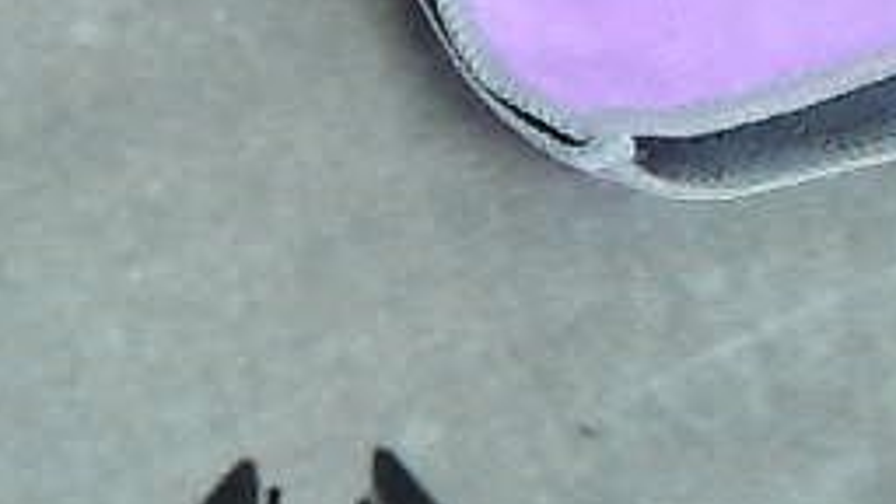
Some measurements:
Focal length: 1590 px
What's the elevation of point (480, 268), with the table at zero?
Around 0.0 inches.

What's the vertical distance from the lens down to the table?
Around 11.3 inches.

